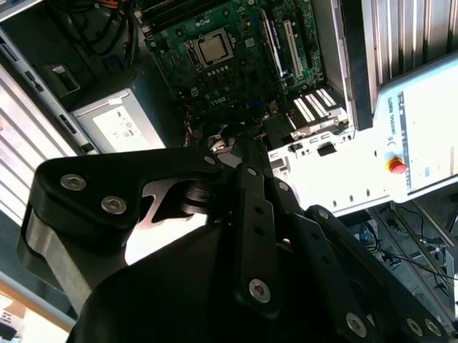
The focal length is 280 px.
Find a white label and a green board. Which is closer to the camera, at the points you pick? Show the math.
White label: pixel (117, 125), depth ≈ 34.9 cm
Green board: pixel (230, 87), depth ≈ 47.6 cm
Comparison: 34.9 < 47.6
Closer to the camera: white label
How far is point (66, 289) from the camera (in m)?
0.070
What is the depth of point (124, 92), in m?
0.326
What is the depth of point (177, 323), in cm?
5.7
